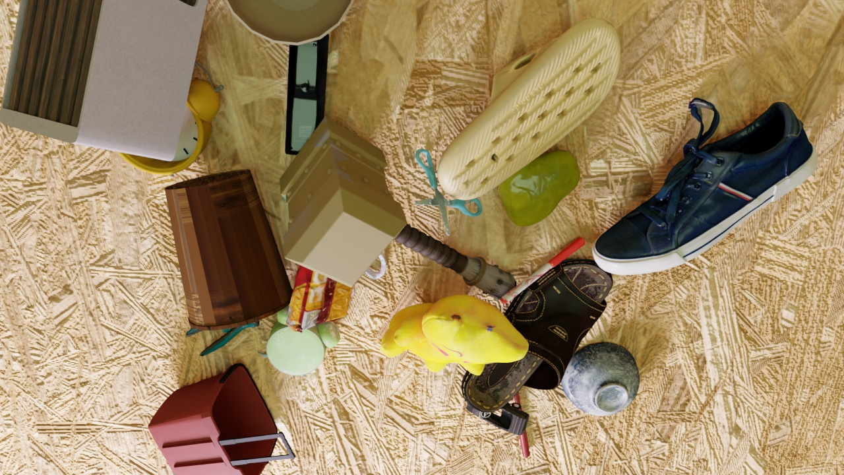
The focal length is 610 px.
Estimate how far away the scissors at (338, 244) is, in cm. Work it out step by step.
Opposite edges: (301, 213), (366, 270)
Physical size across the line of sight ≈ 11.5 cm
Apparent size = √((366 - 301)² + (270 - 213)²) = 86 px
Distance from the camera = focal length · physical size / apparent size = 610 · 11.5 / 86 = 81.6 cm
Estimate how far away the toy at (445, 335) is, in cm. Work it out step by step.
Opposite edges: (383, 337), (528, 349)
Physical size across the line of sight ≈ 18.6 cm
Apparent size = √((528 - 383)² + (349 - 337)²) = 145 px
Distance from the camera = focal length · physical size / apparent size = 610 · 18.6 / 145 = 78.2 cm
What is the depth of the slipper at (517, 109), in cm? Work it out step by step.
Opposite edges: (437, 177), (620, 40)
Physical size across the line of sight ≈ 27.1 cm
Apparent size = √((620 - 437)² + (177 - 40)²) = 229 px
Distance from the camera = focal length · physical size / apparent size = 610 · 27.1 / 229 = 72.2 cm
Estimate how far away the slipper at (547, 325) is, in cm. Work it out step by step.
Opposite edges: (585, 258), (488, 412)
Physical size across the line of sight ≈ 24.6 cm
Apparent size = √((585 - 488)² + (412 - 258)²) = 182 px
Distance from the camera = focal length · physical size / apparent size = 610 · 24.6 / 182 = 82.5 cm
